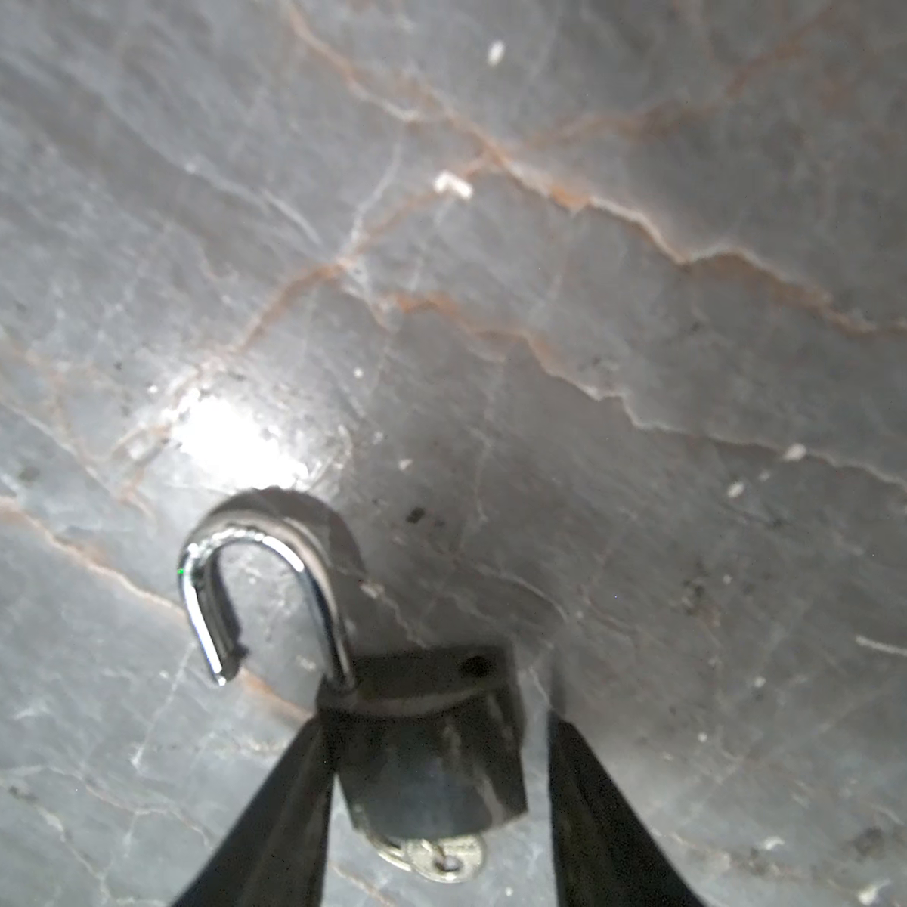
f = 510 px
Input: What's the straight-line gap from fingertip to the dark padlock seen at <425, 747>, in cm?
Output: 1.9 centimetres.
